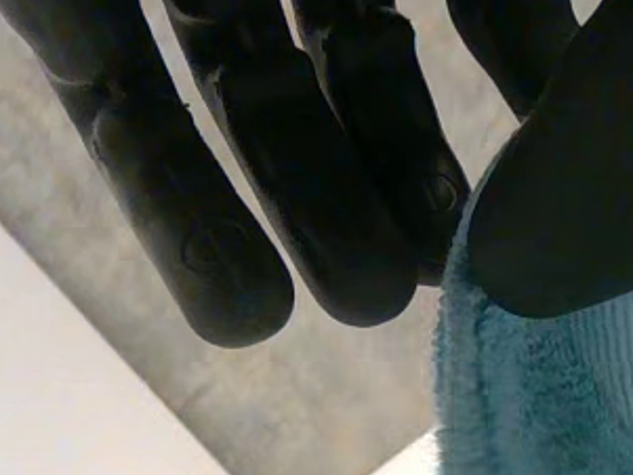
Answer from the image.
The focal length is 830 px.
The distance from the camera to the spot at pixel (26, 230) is 25.8 in.
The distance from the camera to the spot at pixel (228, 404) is 25.8 in.
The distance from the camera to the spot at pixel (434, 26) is 23.8 in.
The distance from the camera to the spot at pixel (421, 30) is 23.9 in.
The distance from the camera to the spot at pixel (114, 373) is 24.4 in.
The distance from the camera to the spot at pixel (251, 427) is 25.9 in.
